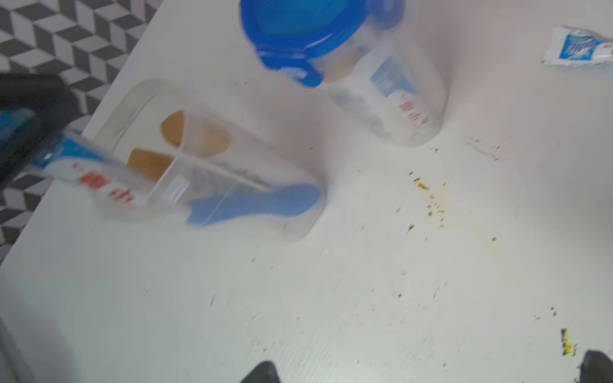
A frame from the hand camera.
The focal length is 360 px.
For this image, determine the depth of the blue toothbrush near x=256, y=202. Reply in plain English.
It's 28.1 centimeters away.
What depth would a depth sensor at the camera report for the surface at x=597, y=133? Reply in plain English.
Estimated at 20.5 centimeters.
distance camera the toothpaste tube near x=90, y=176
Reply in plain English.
22.3 centimeters.
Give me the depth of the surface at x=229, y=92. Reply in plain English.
About 42.8 centimeters.
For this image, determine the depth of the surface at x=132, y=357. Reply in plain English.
Depth: 39.9 centimeters.
